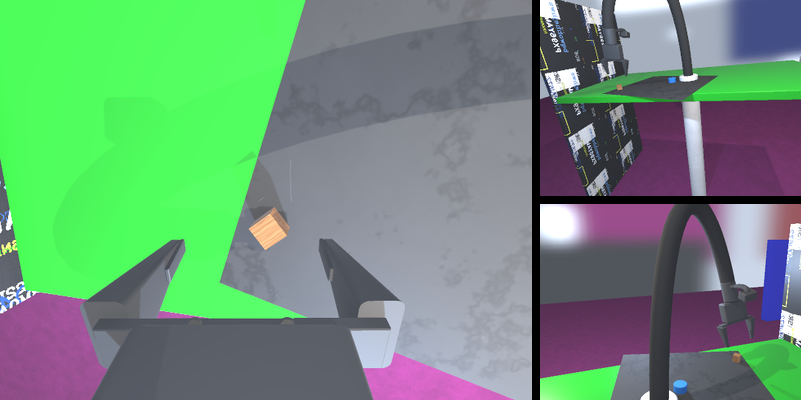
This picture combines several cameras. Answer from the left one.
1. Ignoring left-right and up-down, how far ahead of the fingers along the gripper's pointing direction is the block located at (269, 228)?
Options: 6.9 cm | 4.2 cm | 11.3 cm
4.2 cm
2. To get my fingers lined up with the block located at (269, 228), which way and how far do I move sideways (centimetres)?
1.2 cm to the right
